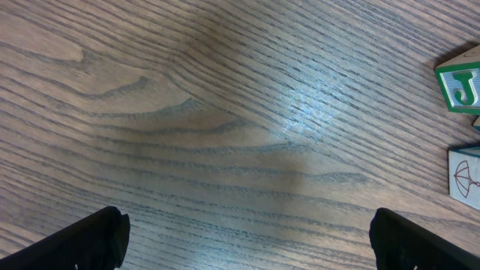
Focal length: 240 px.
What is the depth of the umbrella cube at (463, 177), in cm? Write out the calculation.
True size ≈ 3.3 cm
Edge pixels: (463, 148), (463, 202)
Apparent size = 202 - 148 = 54 px
Depth = focal length · true size / apparent size = 240 · 3.3 / 54 = 14.7 cm
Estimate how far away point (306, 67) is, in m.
0.142
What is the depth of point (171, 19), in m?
0.138
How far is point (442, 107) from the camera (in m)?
0.146
